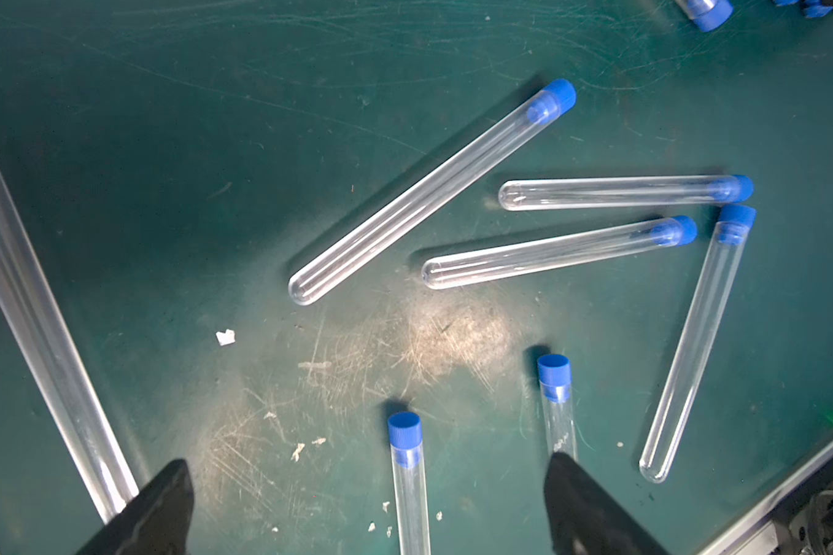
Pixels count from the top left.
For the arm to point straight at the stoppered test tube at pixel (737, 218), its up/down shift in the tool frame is 2.0 cm down.
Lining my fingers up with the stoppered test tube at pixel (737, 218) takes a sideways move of 21.4 cm to the right.
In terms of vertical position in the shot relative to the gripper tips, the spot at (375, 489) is further down.
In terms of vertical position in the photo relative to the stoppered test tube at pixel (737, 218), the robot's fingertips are further down.
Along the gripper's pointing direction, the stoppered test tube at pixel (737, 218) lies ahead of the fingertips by 15.1 cm.
